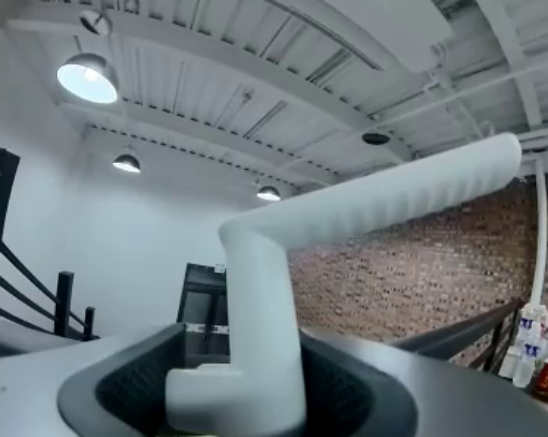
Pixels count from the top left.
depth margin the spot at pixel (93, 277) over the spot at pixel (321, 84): 1.69 metres
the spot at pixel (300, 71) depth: 2.19 metres
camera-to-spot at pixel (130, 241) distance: 4.51 metres
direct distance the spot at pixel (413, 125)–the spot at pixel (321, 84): 1.42 metres
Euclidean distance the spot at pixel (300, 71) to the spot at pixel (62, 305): 3.81 metres
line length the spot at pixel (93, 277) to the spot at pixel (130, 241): 1.28 metres
